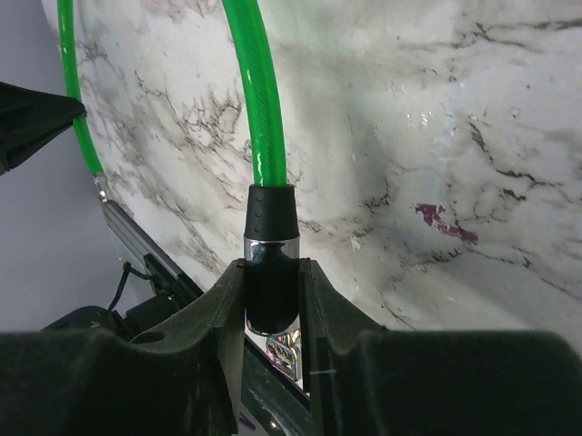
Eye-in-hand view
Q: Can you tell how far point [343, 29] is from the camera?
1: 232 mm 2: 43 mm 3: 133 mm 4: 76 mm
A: 3: 133 mm
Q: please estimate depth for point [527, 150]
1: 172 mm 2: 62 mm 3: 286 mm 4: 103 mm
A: 4: 103 mm
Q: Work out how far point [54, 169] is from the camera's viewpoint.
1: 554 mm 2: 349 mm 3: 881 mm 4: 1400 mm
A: 1: 554 mm
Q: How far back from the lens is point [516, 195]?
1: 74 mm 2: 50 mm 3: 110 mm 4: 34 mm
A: 3: 110 mm
